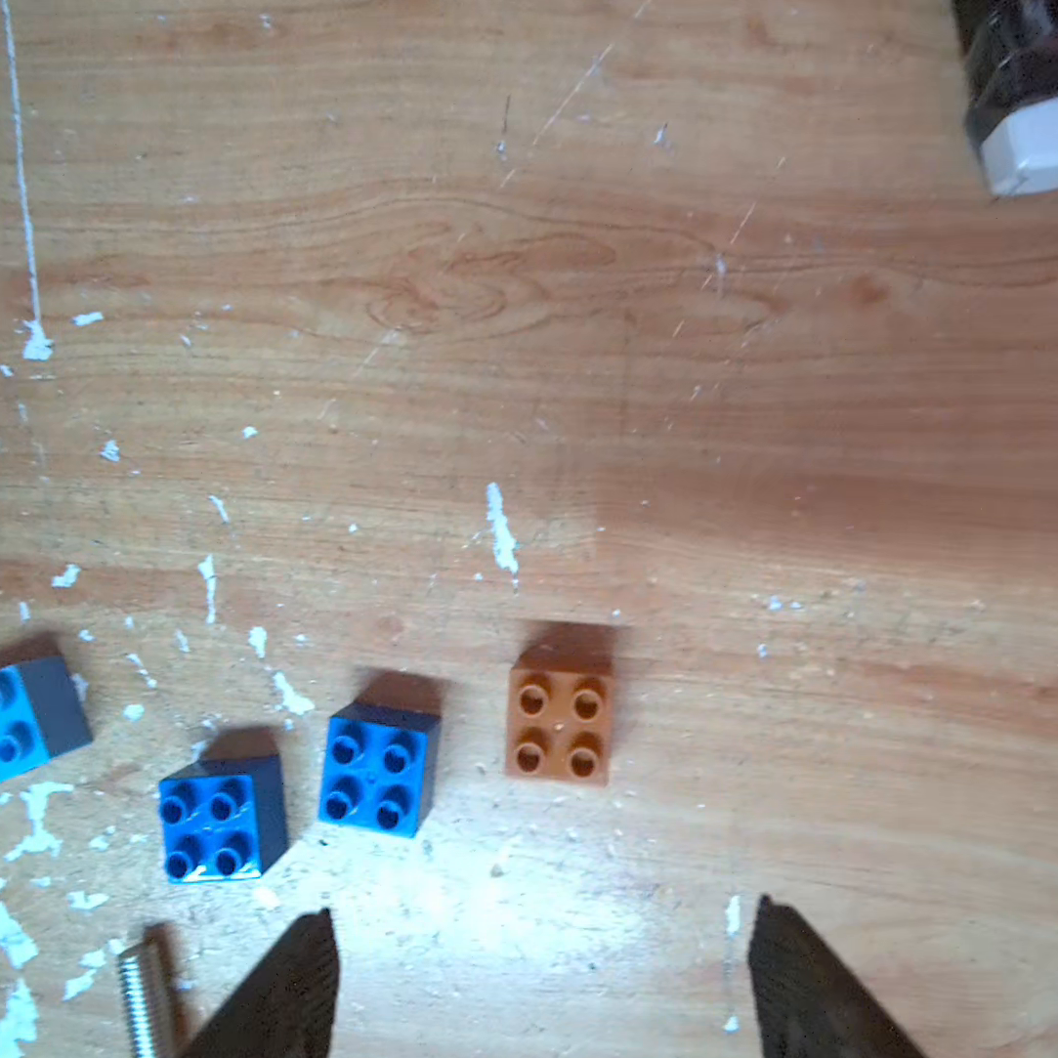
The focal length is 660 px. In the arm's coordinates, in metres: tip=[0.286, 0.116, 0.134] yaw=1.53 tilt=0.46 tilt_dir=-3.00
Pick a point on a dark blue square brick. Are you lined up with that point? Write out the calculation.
Dark blue square brick: pixel (379, 754)
Where the gripper would land: (579, 753)
Offset right in the picture ≈ -0.061 m
Offset up in the picture ≈ -0.003 m
Picture right, in the arm's axes = (cos(yaw), sin(yaw)) = (cos(1.53), sin(1.53)) = (0.041, 0.999)
Picture up, in the arm's axes = (-sin(yaw), cos(yaw)) = (-0.999, 0.041)
Move = offset right × picture right + offset up × picture up = -0.061 × (0.041, 0.999) + (-0.003) × (-0.999, 0.041) = (0.000, -0.061) m
Target = tip + move = (0.286, 0.116) + (0.000, -0.061) = (0.286, 0.055) m
Distance to move = √(0.000² + (-0.061)²) = 0.061 m
Lined up (within 0.02 m)? 0.061 ≥ 0.02, so no
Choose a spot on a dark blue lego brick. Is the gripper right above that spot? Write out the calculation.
Dark blue lego brick: pixel (1, 726)
Where the gripper would land: (579, 753)
Offset right in the picture ≈ -0.187 m
Offset up in the picture ≈ 0.000 m
Picture right, in the arm's axes = (cos(yaw), sin(yaw)) = (cos(1.53), sin(1.53)) = (0.041, 0.999)
Picture up, in the arm's axes = (-sin(yaw), cos(yaw)) = (-0.999, 0.041)
Move = offset right × picture right + offset up × picture up = -0.187 × (0.041, 0.999) + 0.000 × (-0.999, 0.041) = (-0.008, -0.187) m
Target = tip + move = (0.286, 0.116) + (-0.008, -0.187) = (0.278, -0.071) m
Distance to move = √((-0.008)² + (-0.187)²) = 0.187 m
Lined up (within 0.02 m)? 0.187 ≥ 0.02, so no
